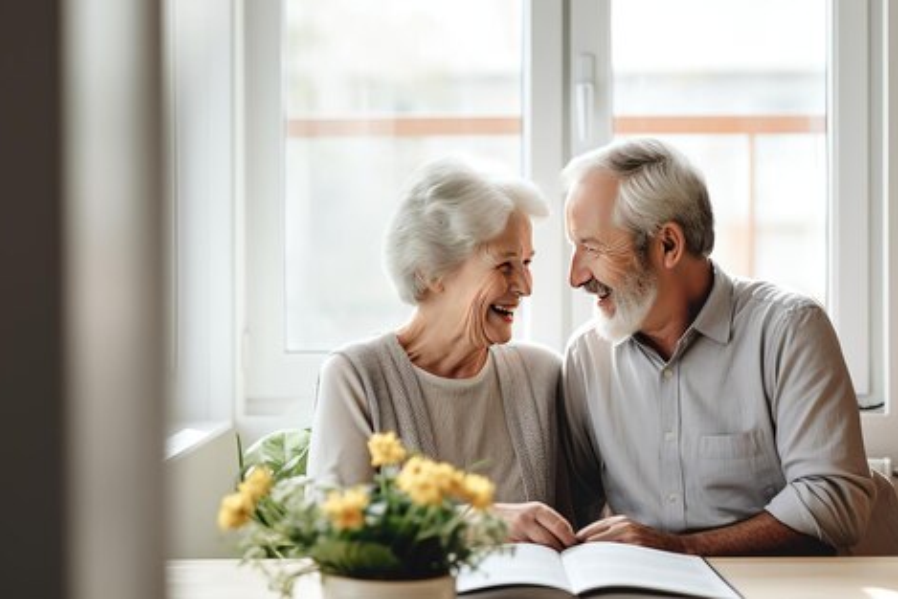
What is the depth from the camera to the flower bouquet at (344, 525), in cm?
120.5
